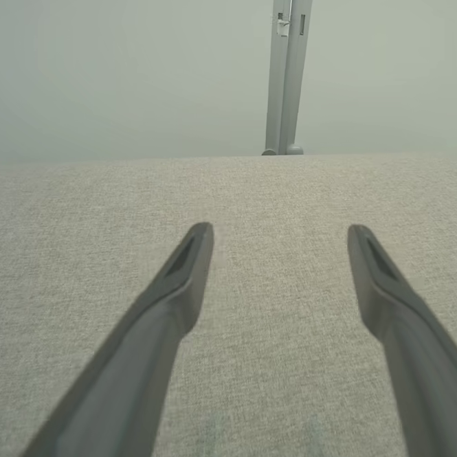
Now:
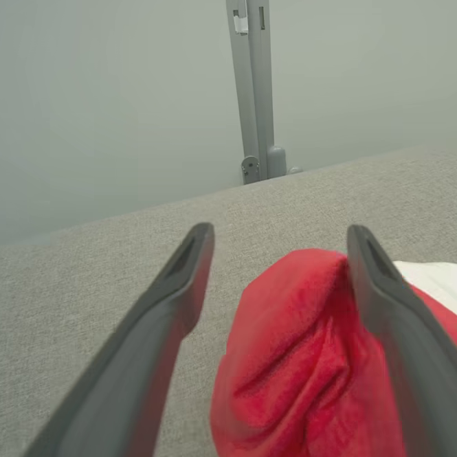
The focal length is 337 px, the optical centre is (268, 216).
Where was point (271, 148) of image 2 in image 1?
[291, 146]
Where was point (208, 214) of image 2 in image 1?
[226, 163]
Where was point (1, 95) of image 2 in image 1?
[63, 50]
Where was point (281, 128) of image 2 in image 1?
[303, 129]
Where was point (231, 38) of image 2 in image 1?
[272, 37]
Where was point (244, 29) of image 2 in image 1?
[285, 32]
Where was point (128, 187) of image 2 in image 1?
[154, 157]
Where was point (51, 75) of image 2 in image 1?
[110, 41]
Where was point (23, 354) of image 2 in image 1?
[52, 224]
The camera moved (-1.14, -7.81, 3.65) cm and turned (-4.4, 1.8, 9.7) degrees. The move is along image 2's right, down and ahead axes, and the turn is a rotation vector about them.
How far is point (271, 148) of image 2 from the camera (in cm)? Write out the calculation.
In image 1: (291, 146)
Lens distortion: small
With the camera's turn undone = (291, 146) rotated by (4.4, -1.8, -9.7) degrees = (266, 117)
Parallax in y = 117 - 148 = -31 px
Pixels from centre = 117 - 216 = -99 px
Depth = (focal length × move down - pixels from centre × move ahead) / parallax = (337 × (-7.81) - (-99) × 3.65) / (-31) = (-2631.97 - (-361.35)) / (-31) = -2270.62 / (-31) = 73.2 cm
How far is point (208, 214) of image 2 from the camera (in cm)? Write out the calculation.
In image 1: (226, 163)
Lens distortion: small
With the camera's turn undone = (226, 163) rotated by (4.4, -1.8, -9.7) degrees = (204, 145)
Parallax in y = 145 - 214 = -69 px
Pixels from centre = 145 - 216 = -71 px
Depth = (focal length × move down - pixels from centre × move ahead) / parallax = (337 × (-7.81) - (-71) × 3.65) / (-69) = (-2631.97 - (-259.15)) / (-69) = -2372.82 / (-69) = 34.4 cm
